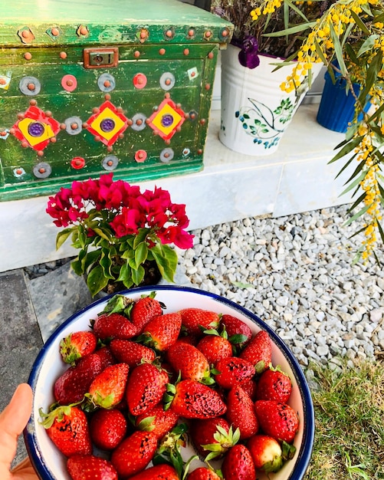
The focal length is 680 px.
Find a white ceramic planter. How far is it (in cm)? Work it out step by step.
Location: (256, 103)
Endpoints: (253, 155), (259, 55)
Size in the image = √((259 - 253)² + (155 - 55)²) = 100 px
True size ≈ 21.1 cm
Depth = focal length × true size / size in the image = 680 × 21.1 / 100 = 143.5 cm
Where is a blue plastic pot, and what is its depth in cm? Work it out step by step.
Location: (337, 104)
Endpoints: (336, 131), (339, 73)
Size in the image = √((339 - 336)² + (131 - 73)²) = 58 px
True size ≈ 14.0 cm
Depth = focal length × true size / size in the image = 680 × 14.0 / 58 = 164.1 cm
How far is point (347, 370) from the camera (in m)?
1.271
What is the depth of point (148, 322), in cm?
101.9
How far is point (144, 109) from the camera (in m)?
1.263
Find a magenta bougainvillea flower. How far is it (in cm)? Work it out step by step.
Location: (119, 230)
Endpoints: (46, 210), (190, 247)
Size in the image = √((190 - 46)² + (247 - 210)²) = 149 px
True size ≈ 25.1 cm
Depth = focal length × true size / size in the image = 680 × 25.1 / 149 = 114.6 cm
